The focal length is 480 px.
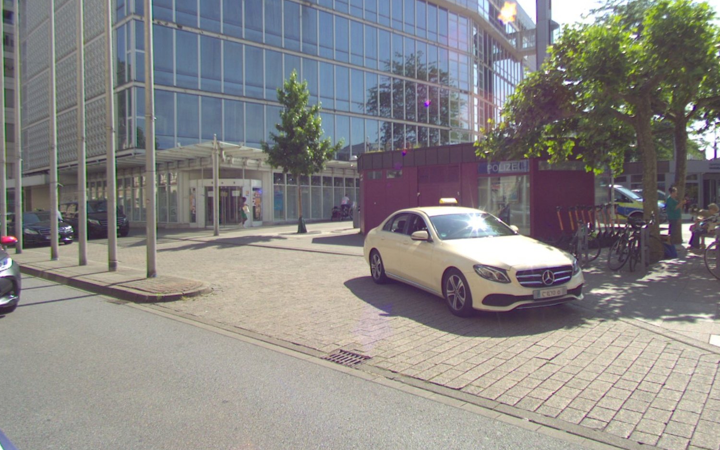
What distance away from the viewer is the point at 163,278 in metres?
10.3

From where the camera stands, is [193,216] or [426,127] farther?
[426,127]

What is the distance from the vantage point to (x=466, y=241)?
698 centimetres

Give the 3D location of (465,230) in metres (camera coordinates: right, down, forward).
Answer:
(1.89, 0.10, 8.50)

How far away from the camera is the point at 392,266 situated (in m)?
8.56

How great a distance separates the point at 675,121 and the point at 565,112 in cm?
529

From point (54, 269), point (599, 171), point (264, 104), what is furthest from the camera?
point (264, 104)

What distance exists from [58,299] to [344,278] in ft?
17.2

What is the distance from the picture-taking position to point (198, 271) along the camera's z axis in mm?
11695

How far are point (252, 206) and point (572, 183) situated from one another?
61.2ft

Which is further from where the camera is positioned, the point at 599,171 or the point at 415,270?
the point at 599,171

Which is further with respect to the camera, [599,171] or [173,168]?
[173,168]

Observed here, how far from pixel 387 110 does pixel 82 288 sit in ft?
123

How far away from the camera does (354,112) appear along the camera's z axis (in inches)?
1669

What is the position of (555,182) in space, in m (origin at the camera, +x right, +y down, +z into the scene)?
(6.21, -1.31, 15.02)

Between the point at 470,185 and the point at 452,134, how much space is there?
1393 inches

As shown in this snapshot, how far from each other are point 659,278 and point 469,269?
4.69m

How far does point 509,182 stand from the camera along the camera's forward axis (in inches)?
614

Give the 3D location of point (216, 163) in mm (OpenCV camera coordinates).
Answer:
(-6388, -2676, 21373)

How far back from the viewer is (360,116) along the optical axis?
42.4 meters

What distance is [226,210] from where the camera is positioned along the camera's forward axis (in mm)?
31043

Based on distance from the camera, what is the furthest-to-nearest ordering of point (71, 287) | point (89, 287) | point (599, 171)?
point (599, 171) → point (71, 287) → point (89, 287)

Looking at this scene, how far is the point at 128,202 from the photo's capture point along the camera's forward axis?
33.8 metres
